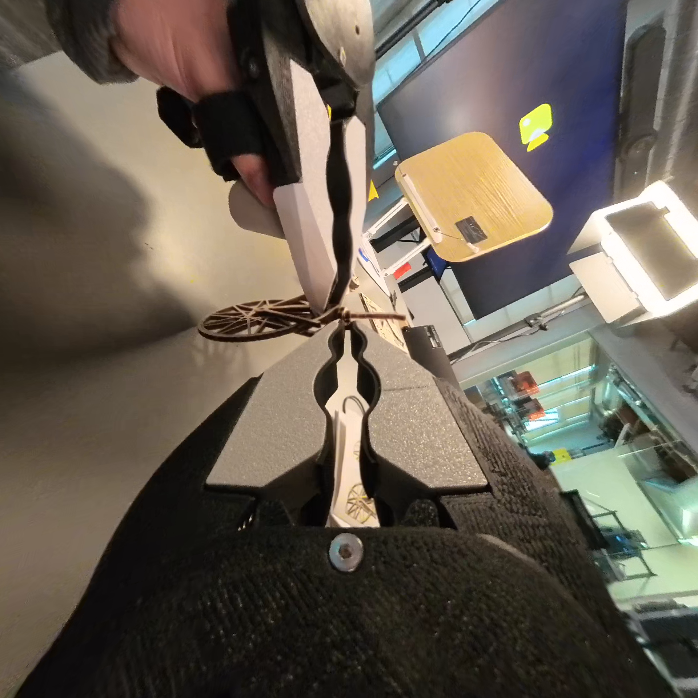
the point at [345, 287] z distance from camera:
163 mm
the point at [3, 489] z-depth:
82 mm
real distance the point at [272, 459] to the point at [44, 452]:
80 mm
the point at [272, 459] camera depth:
70 mm
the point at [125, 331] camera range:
131 mm
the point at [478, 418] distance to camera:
81 mm
